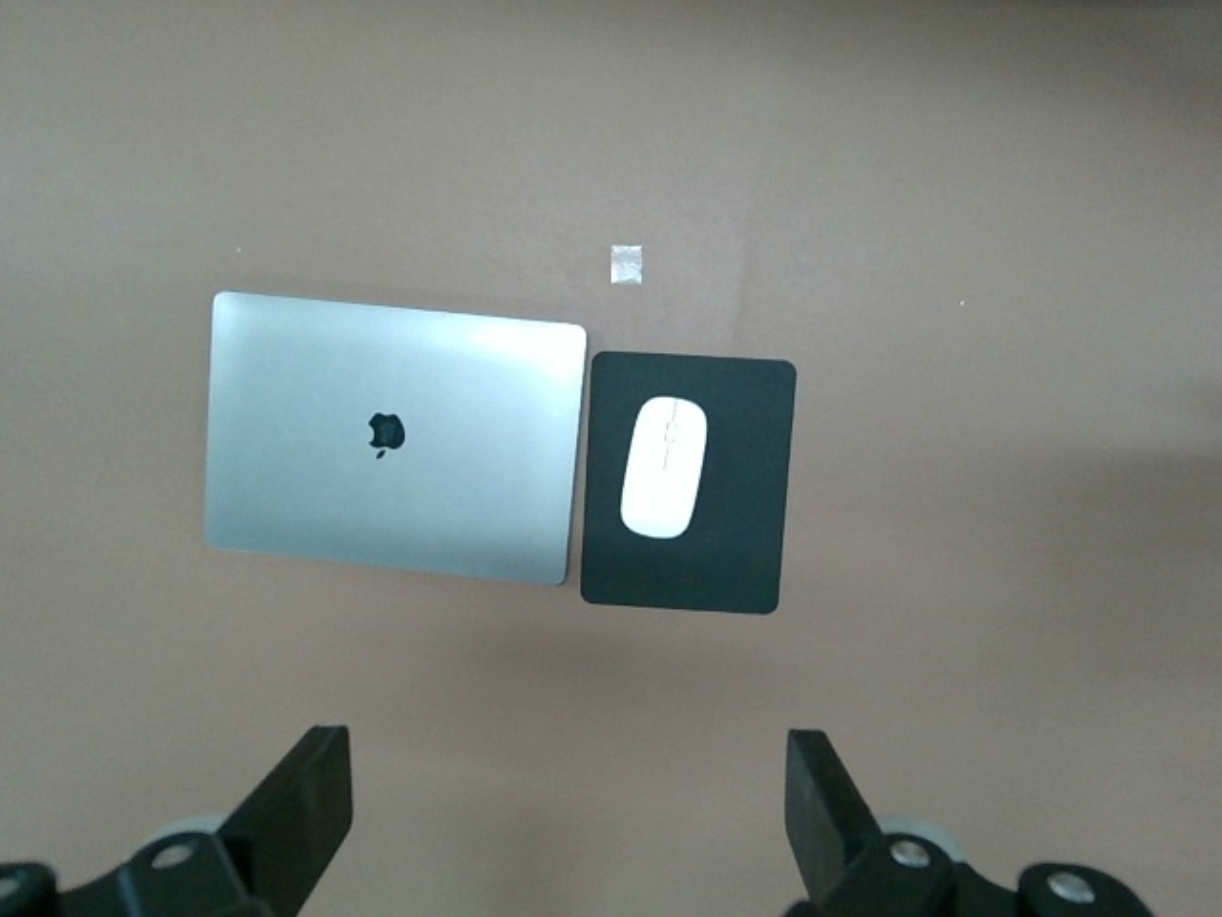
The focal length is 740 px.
The silver laptop length?
=> Approximately 30.4cm.
Please, the length of the white mouse?
=> Approximately 11.3cm.
Width of the silver laptop please.
=> Approximately 21.0cm.
Estimate depth: the silver laptop.
=> Approximately 59.8cm.
gripper aperture needed for the white mouse?
=> Approximately 5.7cm.
